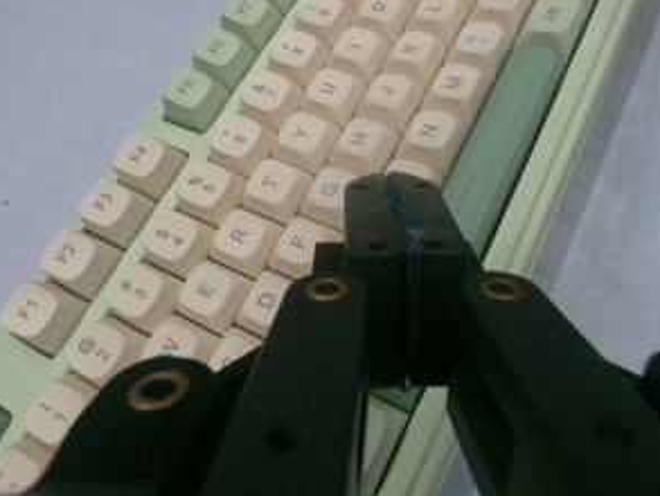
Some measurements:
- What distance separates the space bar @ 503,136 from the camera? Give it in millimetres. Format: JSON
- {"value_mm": 138}
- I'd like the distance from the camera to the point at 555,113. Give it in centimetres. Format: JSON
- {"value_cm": 14.4}
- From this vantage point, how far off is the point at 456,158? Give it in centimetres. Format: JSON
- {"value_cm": 14.6}
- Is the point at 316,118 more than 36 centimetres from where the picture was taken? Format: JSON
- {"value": false}
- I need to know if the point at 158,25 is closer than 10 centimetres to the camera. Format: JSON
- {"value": false}
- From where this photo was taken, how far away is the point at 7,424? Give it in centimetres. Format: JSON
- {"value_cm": 14.7}
